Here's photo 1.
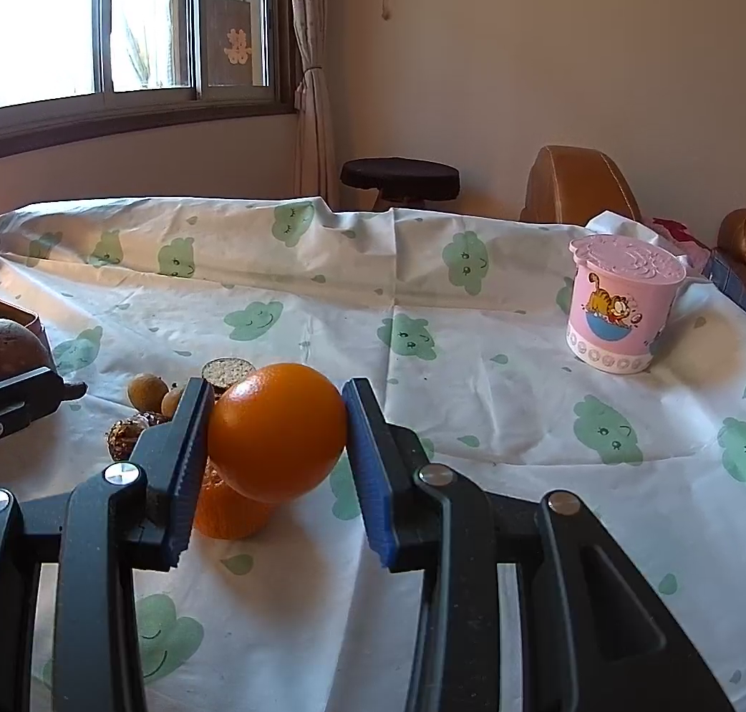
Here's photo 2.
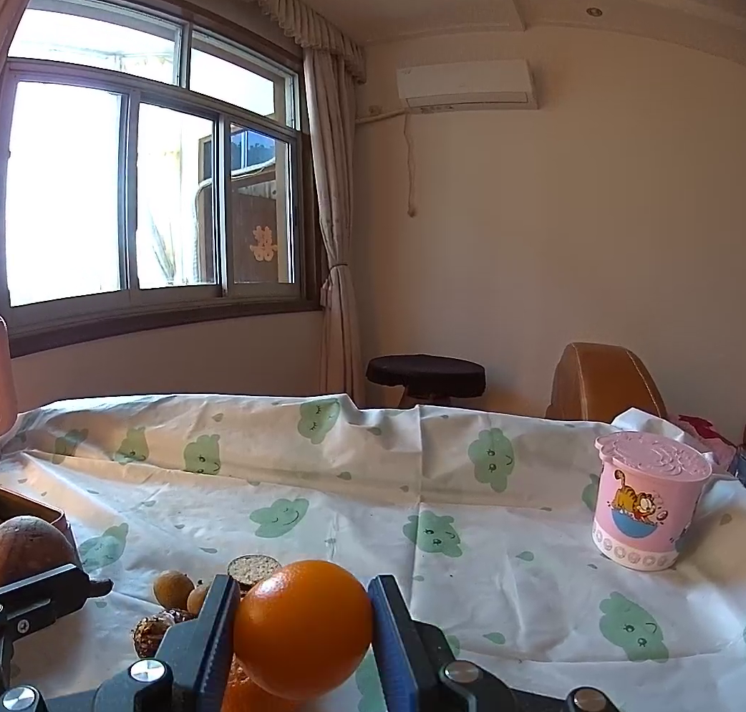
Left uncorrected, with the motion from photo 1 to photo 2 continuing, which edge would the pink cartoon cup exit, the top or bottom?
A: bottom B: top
A
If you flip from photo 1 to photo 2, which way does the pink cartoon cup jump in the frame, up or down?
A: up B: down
B
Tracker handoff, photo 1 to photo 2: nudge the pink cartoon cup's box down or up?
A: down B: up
A
